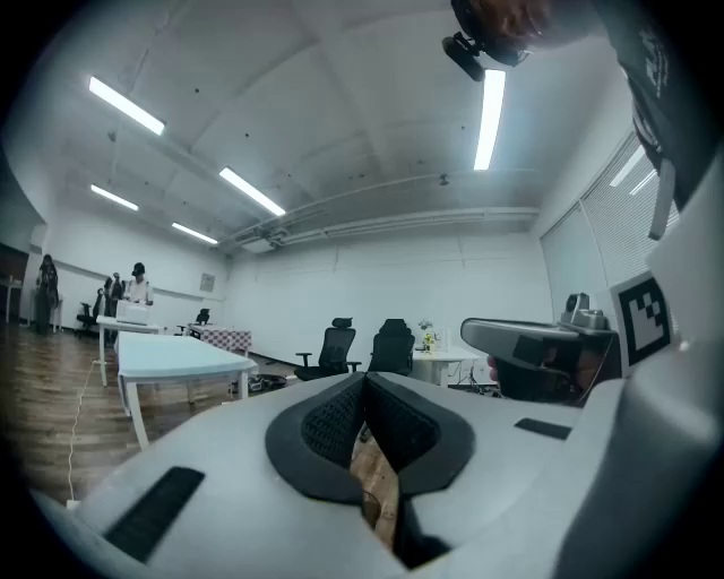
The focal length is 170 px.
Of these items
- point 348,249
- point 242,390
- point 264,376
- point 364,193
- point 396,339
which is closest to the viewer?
point 242,390

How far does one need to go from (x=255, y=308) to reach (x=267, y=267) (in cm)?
116.3

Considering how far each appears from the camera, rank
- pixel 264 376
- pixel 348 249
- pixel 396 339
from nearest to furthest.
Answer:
pixel 396 339, pixel 264 376, pixel 348 249

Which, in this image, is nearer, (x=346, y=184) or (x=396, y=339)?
(x=396, y=339)

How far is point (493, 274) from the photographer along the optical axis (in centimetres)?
248.1

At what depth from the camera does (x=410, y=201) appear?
10.388 ft

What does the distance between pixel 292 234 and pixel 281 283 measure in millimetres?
1278

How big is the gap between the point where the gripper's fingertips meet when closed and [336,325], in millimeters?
2426

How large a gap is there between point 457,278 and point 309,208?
327.2cm

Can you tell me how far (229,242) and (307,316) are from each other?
11.494ft

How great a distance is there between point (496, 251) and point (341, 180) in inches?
124.23

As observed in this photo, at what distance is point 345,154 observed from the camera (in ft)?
7.928

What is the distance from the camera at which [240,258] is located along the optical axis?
4912 millimetres

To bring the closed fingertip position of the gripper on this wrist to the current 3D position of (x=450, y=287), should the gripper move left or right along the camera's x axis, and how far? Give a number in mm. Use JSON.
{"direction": "right", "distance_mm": 1469}

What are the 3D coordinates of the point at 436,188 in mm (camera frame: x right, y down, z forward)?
(1348, -1872, 2749)

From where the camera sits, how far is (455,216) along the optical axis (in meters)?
2.381

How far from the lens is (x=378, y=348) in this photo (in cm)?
202.3

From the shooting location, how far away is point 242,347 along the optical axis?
2787mm

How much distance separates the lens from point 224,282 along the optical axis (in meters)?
4.756

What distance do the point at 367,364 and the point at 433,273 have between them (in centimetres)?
200.3

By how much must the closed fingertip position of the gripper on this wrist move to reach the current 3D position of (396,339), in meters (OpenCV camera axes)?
(0.396, 0.561, 1.891)

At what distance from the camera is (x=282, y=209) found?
2.546 metres

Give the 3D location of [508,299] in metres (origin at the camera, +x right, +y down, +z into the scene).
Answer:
(2.393, 0.163, 2.314)

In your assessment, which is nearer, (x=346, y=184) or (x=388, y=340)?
(x=388, y=340)

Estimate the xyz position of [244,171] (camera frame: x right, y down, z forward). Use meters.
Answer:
(-2.191, -2.194, 2.417)

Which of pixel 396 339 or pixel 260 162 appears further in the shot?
pixel 260 162

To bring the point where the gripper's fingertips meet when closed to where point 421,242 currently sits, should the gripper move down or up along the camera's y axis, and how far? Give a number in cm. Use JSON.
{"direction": "up", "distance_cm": 92.9}
